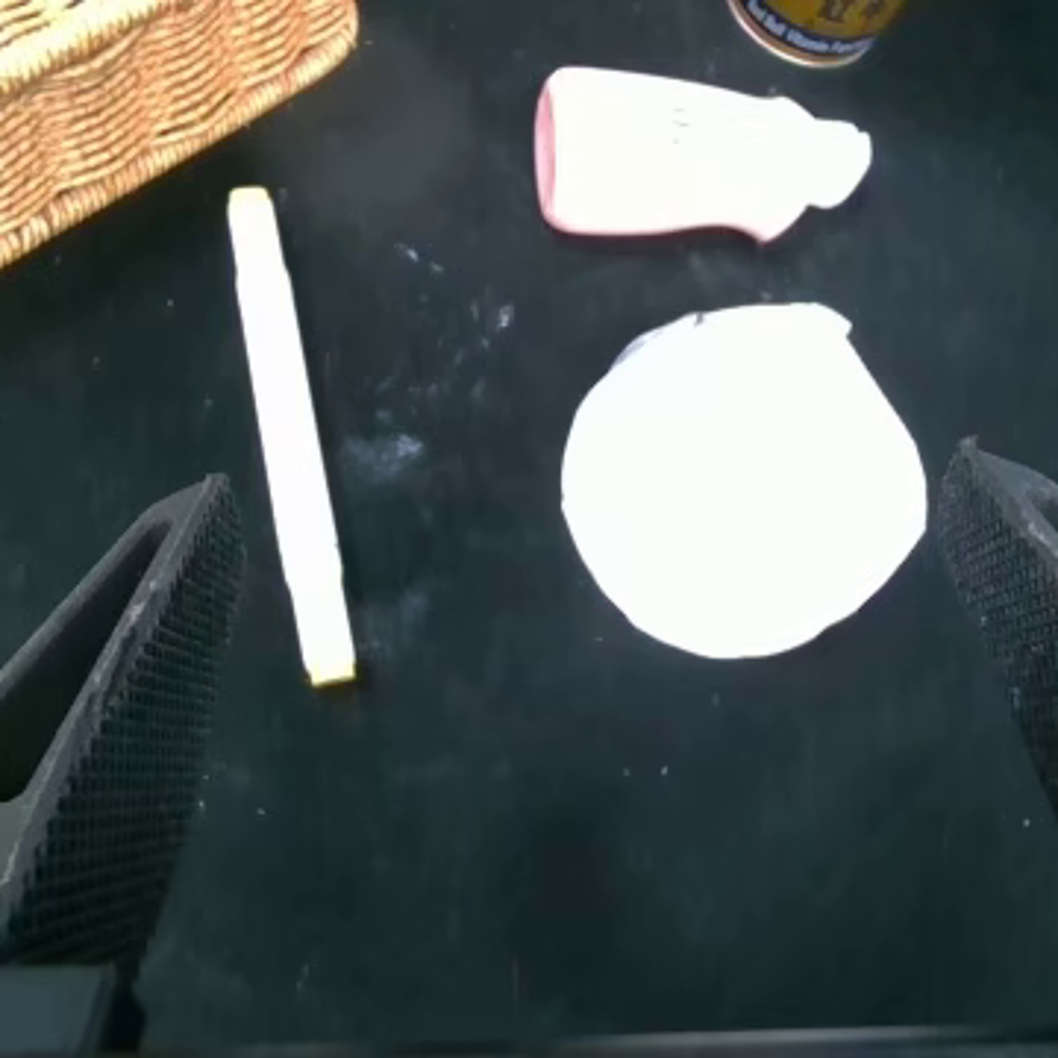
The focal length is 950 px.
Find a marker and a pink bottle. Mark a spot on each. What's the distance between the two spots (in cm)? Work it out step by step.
Marker: pixel (292, 427), depth ≈ 27.2 cm
Pink bottle: pixel (686, 154), depth ≈ 30.8 cm
Difference across the image ≈ 15.1 cm
Depth difference = 30.8 − 27.2 = 3.6 cm
Total distance = √(difference across the image² + depth difference²) = √(15.1² + 3.6²) = 15.5 cm
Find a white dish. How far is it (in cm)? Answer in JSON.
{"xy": [747, 483], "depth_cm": 27.2}
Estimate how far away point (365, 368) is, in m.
0.29
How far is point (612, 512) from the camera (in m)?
0.28
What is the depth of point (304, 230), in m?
0.30
